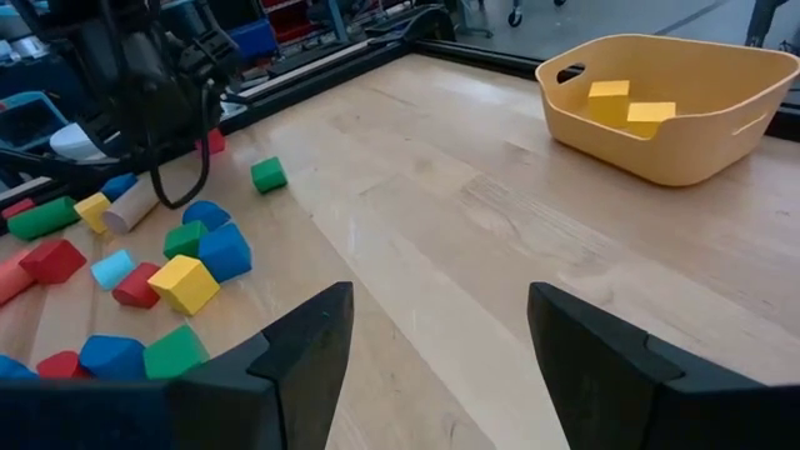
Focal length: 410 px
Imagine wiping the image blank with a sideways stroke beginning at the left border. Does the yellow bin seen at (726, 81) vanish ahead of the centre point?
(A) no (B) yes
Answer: (A) no
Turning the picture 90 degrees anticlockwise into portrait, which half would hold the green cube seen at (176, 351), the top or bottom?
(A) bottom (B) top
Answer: (A) bottom
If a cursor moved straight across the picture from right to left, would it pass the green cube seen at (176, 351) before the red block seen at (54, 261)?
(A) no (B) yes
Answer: (B) yes
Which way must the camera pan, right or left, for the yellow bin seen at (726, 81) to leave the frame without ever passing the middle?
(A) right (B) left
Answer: (B) left
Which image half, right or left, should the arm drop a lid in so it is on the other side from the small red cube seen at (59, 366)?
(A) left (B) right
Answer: (B) right
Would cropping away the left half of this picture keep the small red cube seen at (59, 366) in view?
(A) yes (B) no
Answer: (B) no
